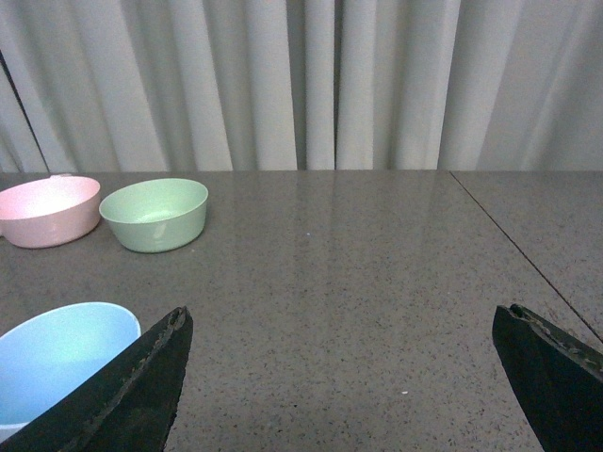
Q: what is distance between the spot at pixel (310, 53) and the spot at pixel (366, 79)
(in cm) Tell me briefly.
A: Roughly 9.2 centimeters.
Q: please estimate depth for the spot at pixel (161, 341)
(in cm) Answer in a sentence.
A: That's 8.2 centimeters.
Q: Depth estimate for the spot at pixel (97, 24), please. (in cm) Tell me briefly.
A: Roughly 51.9 centimeters from the viewpoint.
Q: Please verify whether the lens is less than 40 centimeters from the spot at pixel (517, 139).
A: No.
Q: From where this photo was taken, how far away is the spot at pixel (366, 79) in cm? Answer in a sentence.
A: It's about 56.8 centimeters away.
Q: What distance is there between the spot at pixel (486, 53) and the spot at pixel (97, 24) in cm? Tell me briefly.
A: Around 55.7 centimeters.
Q: Please report the distance between the lens and the spot at pixel (426, 72). (in cm) Tell me briefly.
A: 55.7 centimeters or so.
Q: What's the depth to the spot at pixel (310, 53) in cm? Tell me briefly.
A: Approximately 54.9 centimeters.
